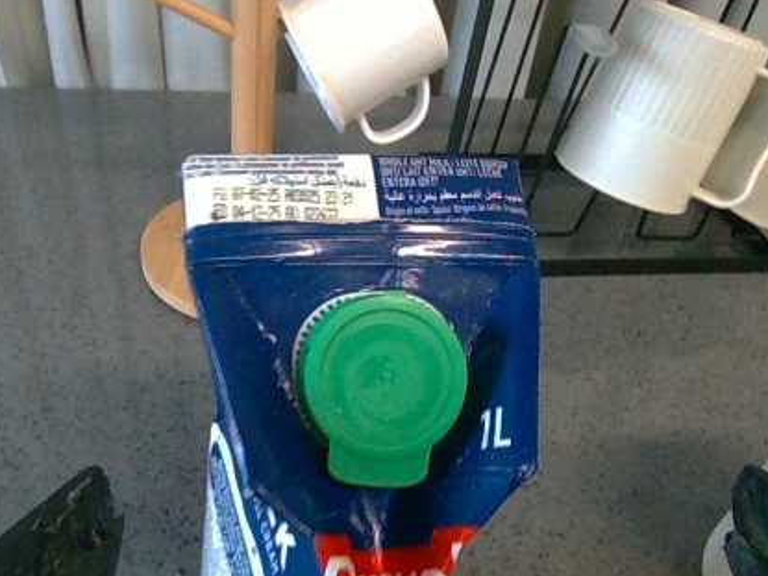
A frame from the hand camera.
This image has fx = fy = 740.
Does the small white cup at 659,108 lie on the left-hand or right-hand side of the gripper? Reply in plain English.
Aligning the TCP with the small white cup at 659,108 requires a shift to the right.
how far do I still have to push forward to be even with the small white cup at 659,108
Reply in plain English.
Measured along the approach axis, the fingertips are short of the small white cup at 659,108 by 0.316 m.
